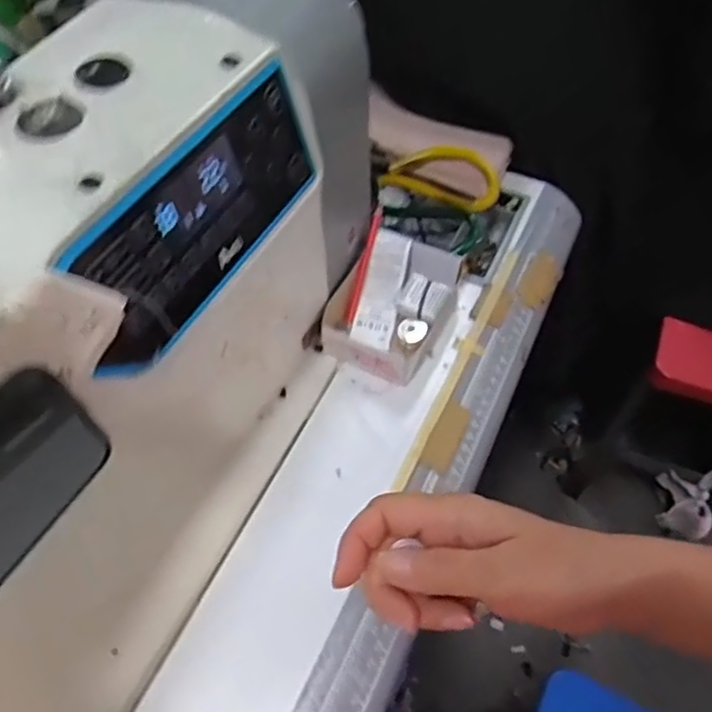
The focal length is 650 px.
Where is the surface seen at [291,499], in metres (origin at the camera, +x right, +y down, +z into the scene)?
(-0.041, 0.092, 0.415)

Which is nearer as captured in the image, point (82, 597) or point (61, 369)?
point (61, 369)

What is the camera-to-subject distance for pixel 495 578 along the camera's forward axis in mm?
283

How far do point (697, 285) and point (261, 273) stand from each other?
2.651 feet

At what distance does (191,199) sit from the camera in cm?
28.6

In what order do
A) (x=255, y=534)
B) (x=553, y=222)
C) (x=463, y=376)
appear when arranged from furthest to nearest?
(x=553, y=222) → (x=463, y=376) → (x=255, y=534)

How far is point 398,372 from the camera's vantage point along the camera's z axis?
446mm

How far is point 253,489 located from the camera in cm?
41.8

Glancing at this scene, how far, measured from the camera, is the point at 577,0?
3.052ft

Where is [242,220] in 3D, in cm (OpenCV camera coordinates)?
(-5.5, -6.6, 31.2)

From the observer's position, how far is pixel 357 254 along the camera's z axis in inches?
19.05

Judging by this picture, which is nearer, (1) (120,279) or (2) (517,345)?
(1) (120,279)

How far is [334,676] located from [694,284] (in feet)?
2.688

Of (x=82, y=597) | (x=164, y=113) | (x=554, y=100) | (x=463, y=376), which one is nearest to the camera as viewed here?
(x=164, y=113)

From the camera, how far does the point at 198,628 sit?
38.0 centimetres

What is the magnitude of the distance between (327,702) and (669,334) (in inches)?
25.79

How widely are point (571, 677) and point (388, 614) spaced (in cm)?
40.8

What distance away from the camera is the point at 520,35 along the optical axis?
1030mm

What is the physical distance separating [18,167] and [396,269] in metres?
0.287

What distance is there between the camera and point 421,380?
1.504ft

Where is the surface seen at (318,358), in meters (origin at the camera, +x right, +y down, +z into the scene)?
(-0.027, 0.002, 0.468)

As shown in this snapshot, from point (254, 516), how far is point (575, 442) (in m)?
0.965

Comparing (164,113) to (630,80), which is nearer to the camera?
(164,113)
